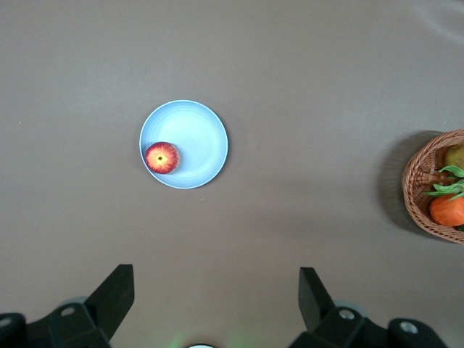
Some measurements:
If a slot were cut just big enough for the apple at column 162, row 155 to pass through lying flat, could the blue plate at column 184, row 123 also pass through it?
Answer: no
If told to leave out the wider object, which of the blue plate at column 184, row 123 or the apple would you keep?
Answer: the apple
If you stood in front of the camera looking at it, would the apple be on your right?
Answer: yes
